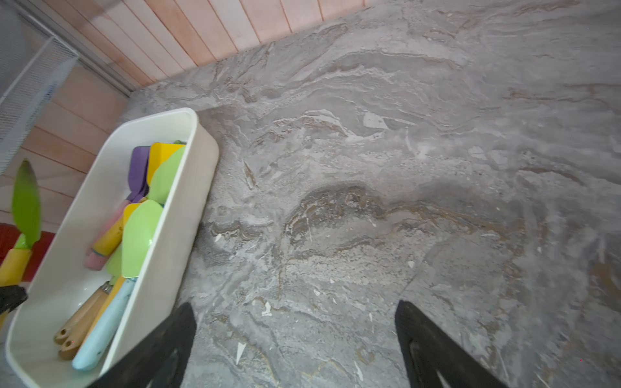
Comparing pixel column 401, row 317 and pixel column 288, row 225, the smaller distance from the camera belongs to pixel column 401, row 317.
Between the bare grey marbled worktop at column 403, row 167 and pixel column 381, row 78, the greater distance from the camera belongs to pixel column 381, row 78.
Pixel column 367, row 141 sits 26.6 centimetres from the camera.
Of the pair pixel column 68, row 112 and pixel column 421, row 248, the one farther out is pixel column 68, row 112.
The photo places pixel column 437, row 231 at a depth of 20.3 centimetres.
